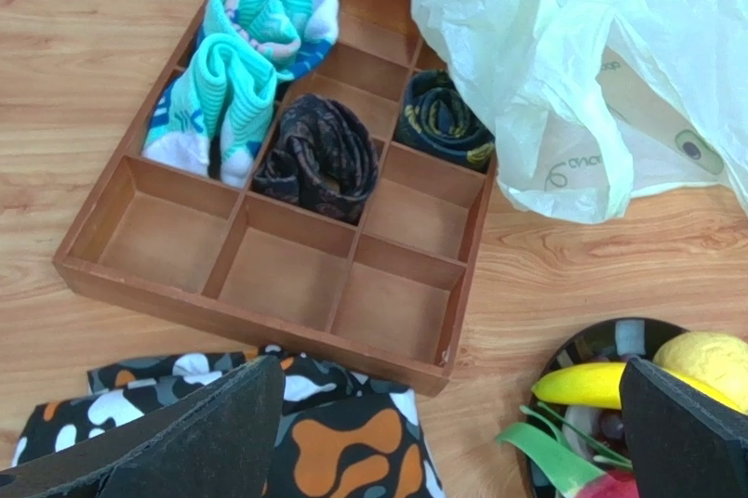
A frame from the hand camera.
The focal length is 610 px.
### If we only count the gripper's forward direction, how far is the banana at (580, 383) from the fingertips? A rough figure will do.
0.14 m

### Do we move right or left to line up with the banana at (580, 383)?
right

